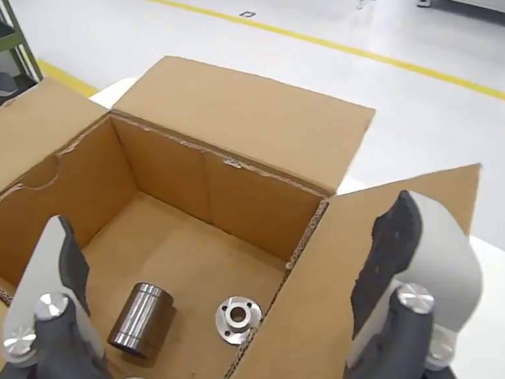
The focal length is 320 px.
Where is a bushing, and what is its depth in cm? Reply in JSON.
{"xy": [238, 315], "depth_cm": 38.1}
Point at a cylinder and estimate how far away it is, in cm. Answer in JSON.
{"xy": [141, 318], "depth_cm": 32.8}
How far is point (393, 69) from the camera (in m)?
2.16
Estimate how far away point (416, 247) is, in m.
0.08
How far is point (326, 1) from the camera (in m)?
3.19
